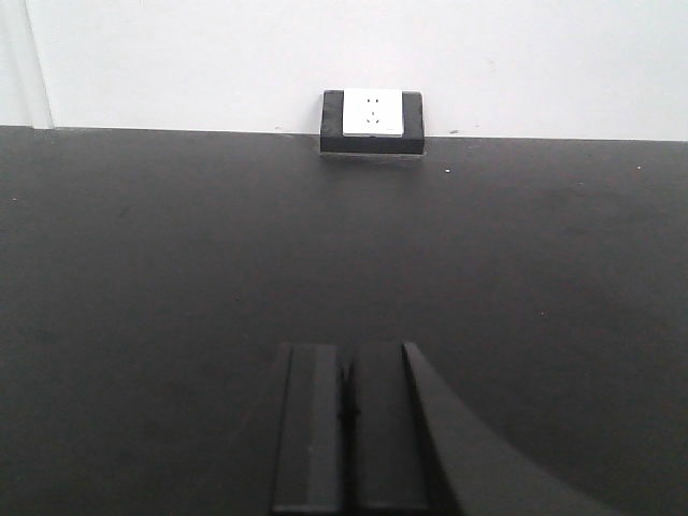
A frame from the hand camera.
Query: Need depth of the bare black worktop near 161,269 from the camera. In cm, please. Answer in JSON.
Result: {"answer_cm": 46.5}
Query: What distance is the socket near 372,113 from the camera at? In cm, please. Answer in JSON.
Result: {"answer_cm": 76.3}
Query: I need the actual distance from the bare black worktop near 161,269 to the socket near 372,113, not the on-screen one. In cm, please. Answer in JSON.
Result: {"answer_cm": 41.4}
